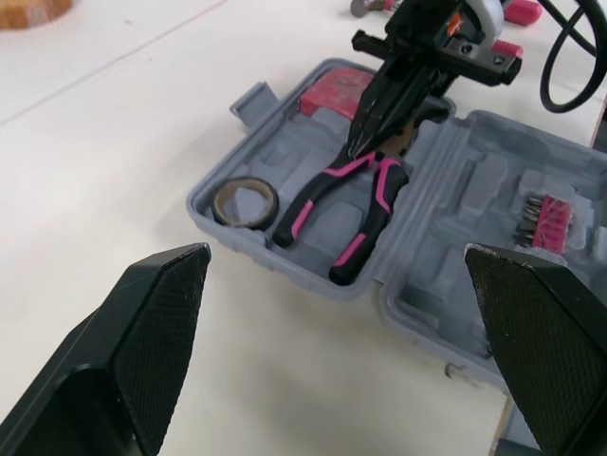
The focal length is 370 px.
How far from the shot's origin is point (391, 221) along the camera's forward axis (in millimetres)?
230

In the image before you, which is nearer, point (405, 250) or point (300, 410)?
point (300, 410)

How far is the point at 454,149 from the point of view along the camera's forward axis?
272mm

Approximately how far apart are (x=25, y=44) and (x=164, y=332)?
43.9cm

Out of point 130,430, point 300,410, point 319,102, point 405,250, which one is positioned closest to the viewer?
point 130,430

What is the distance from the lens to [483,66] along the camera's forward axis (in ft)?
0.65

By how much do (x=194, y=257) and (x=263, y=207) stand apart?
15.6cm

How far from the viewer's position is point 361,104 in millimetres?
249

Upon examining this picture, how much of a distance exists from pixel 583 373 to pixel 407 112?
0.697 feet

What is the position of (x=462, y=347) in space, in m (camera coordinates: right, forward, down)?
(0.083, 0.194, 0.063)

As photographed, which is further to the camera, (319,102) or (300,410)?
(319,102)

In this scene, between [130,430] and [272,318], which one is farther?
[272,318]

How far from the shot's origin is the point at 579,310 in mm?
64

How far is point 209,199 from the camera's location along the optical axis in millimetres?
246

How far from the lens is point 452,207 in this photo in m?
0.25

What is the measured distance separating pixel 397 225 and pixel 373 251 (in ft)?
0.08

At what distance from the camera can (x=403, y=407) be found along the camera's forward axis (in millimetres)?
181

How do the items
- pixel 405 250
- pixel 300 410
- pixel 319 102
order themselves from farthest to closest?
pixel 319 102
pixel 405 250
pixel 300 410

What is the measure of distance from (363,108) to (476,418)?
19.0cm

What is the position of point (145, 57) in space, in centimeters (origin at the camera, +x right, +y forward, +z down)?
(-15.9, 37.0, -17.0)

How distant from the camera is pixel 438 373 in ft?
0.62

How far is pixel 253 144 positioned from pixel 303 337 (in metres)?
0.15

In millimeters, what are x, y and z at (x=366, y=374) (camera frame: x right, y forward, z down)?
(32, 189, 75)
